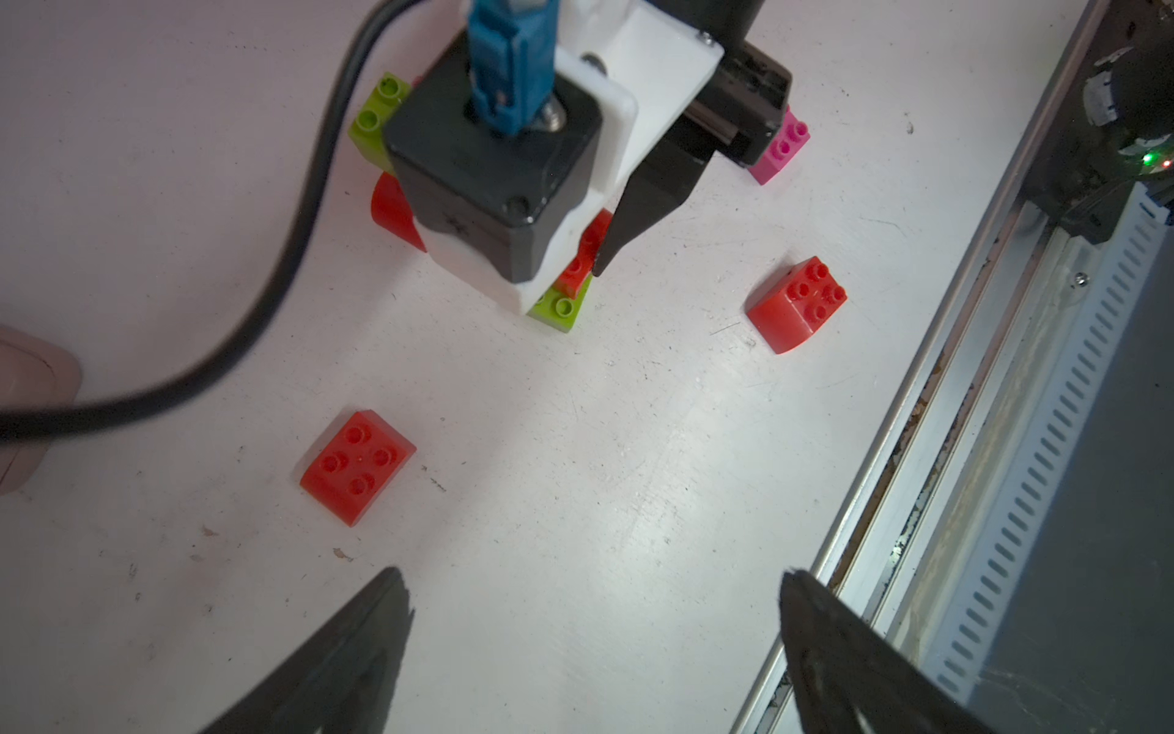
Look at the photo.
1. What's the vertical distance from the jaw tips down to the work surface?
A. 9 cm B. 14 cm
B
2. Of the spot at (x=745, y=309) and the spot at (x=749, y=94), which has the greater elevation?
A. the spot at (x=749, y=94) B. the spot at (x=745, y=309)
A
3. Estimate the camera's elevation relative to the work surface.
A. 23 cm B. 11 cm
A
